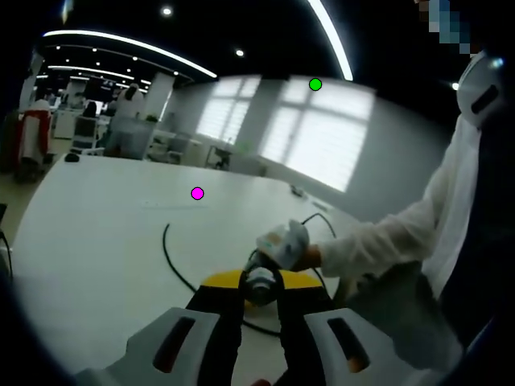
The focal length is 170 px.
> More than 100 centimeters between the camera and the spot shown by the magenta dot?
nope
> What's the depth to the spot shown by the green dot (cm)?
235 centimeters
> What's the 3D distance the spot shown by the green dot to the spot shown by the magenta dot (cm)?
273 centimeters
